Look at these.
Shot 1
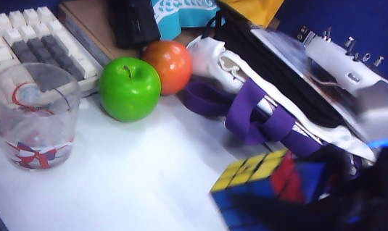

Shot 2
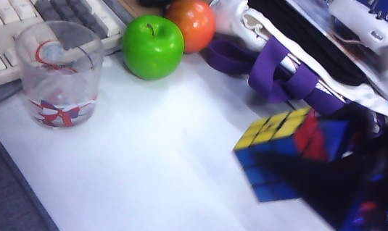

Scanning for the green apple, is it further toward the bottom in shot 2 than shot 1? no
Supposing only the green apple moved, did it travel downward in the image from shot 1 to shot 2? no
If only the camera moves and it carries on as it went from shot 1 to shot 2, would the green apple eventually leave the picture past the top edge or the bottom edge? the top edge
